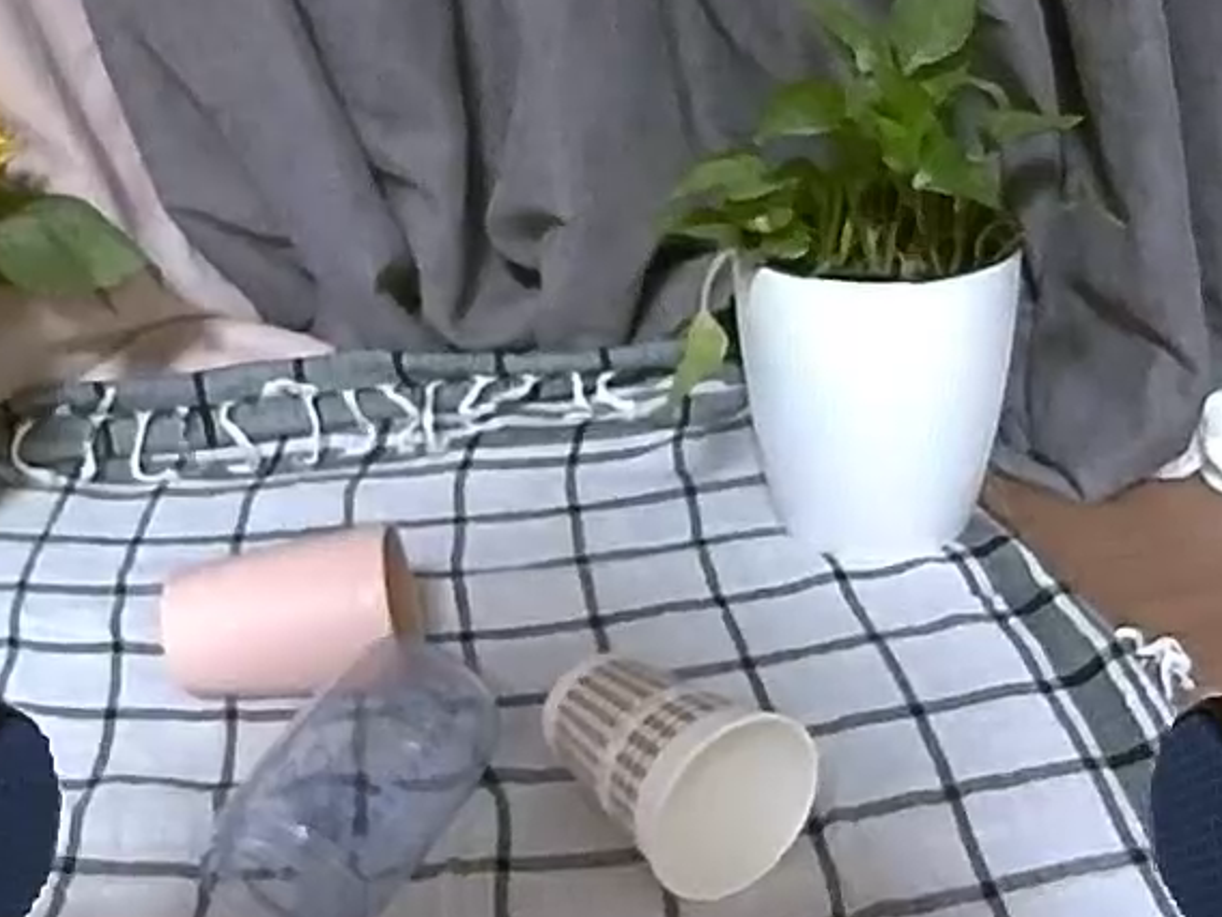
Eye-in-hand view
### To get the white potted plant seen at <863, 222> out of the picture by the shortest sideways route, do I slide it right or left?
right

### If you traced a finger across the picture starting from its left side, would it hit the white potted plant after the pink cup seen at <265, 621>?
yes

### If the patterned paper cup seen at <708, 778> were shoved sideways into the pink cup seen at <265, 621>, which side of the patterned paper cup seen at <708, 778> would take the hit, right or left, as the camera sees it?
left

